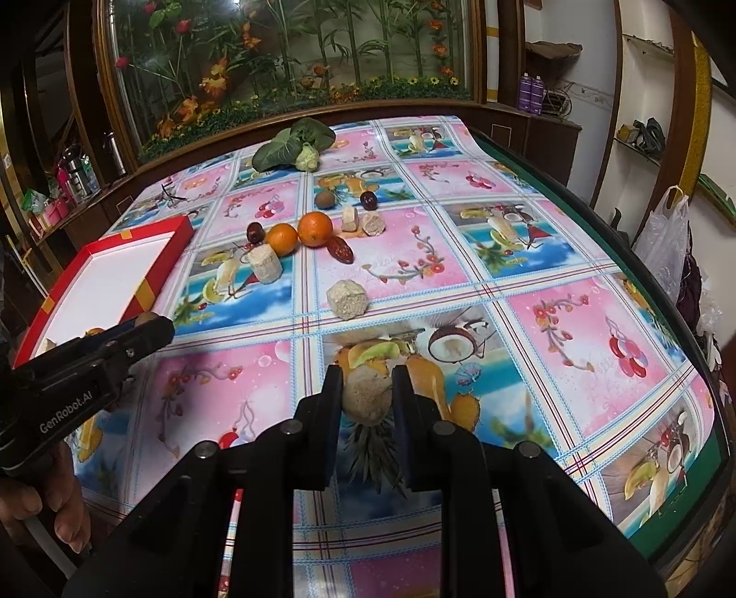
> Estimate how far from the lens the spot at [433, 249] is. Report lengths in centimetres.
Somewhere near 23.9 centimetres.
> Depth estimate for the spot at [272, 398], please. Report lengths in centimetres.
About 15.7 centimetres from the camera.
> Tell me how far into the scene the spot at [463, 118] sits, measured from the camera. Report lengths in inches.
The camera is 41.0 inches from the spot at [463, 118].
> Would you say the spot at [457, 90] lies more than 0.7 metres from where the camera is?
yes
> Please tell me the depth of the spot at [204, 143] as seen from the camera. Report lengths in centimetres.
It's 94.0 centimetres away.
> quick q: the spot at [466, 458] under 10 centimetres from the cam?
yes
